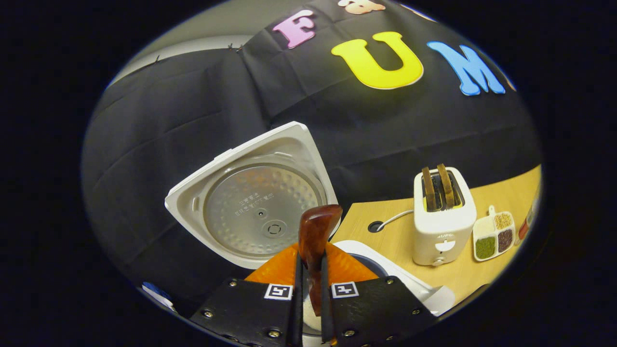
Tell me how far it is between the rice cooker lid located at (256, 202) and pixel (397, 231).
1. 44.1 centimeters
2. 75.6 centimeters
1. 44.1 centimeters
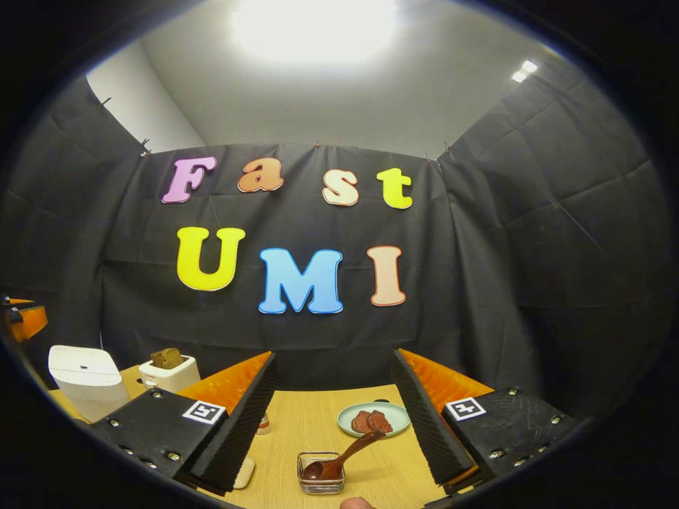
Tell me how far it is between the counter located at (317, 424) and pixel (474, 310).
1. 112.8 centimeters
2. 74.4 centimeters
2. 74.4 centimeters
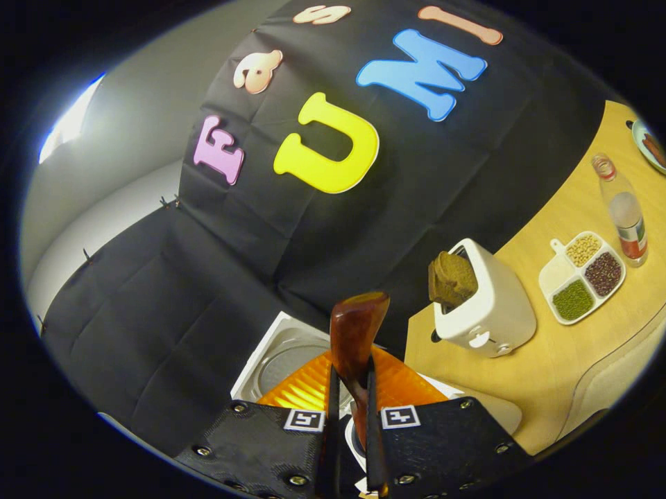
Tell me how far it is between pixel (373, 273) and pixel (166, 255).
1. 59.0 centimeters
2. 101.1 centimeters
2. 101.1 centimeters
